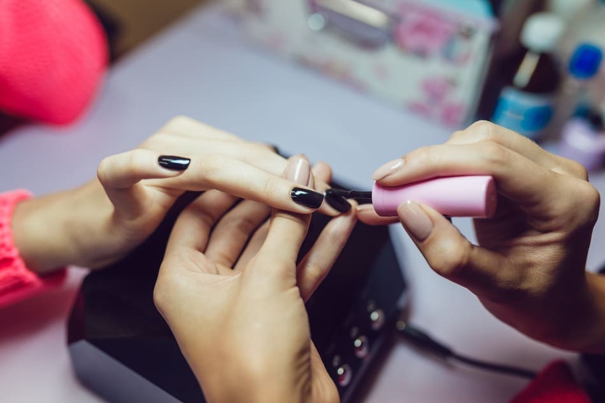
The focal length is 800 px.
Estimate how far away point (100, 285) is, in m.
0.420
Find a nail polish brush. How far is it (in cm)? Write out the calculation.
Position in the image: (432, 195)
Edges: (327, 197), (496, 195)
Size in pixels = √((496 - 327)² + (197 - 195)²) = 169 px
Actual size ≈ 7.6 cm
Distance = focal length · actual size / size in pixels = 800 · 7.6 / 169 = 36.0 cm
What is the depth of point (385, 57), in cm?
56.3
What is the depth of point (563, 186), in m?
0.361
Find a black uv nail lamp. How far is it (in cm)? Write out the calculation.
Position in the image: (154, 356)
Edges: (67, 340), (404, 295)
Size in pixels = √((404 - 67)² + (340 - 295)²) = 340 px
Actual size ≈ 17.5 cm
Distance = focal length · actual size / size in pixels = 800 · 17.5 / 340 = 41.2 cm
